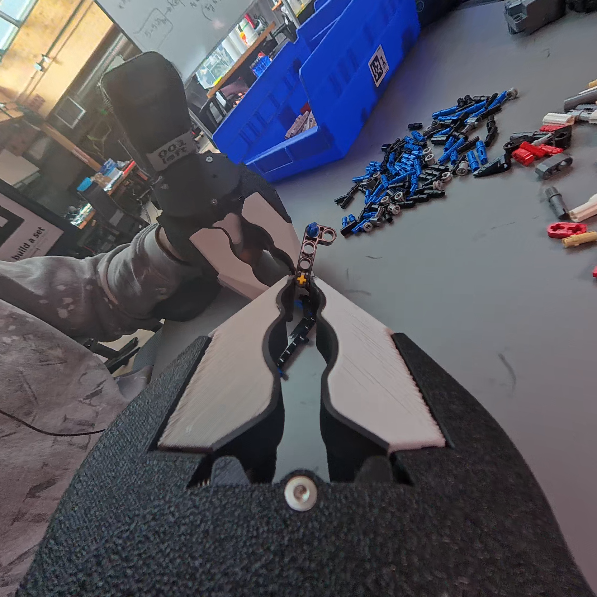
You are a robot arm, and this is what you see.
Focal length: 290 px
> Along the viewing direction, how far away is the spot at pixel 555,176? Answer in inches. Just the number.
6.7
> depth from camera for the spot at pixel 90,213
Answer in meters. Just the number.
3.000
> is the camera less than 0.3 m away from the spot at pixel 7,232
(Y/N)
N
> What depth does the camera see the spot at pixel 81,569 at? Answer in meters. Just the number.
0.042
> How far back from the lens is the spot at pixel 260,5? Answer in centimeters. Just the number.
235.7
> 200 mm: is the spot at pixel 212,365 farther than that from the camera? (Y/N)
N
